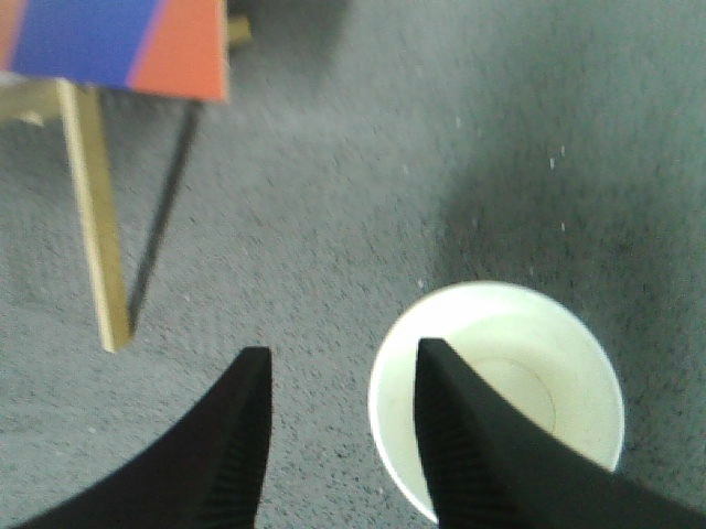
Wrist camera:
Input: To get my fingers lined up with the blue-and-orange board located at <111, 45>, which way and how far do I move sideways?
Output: Left 0.111 meters.
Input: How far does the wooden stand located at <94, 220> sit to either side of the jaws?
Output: Left 0.147 meters.
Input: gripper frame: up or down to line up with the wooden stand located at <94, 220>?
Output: Down.
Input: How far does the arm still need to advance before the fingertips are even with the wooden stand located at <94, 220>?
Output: 0.218 meters.
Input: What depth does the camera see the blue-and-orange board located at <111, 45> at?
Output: 0.275 meters.
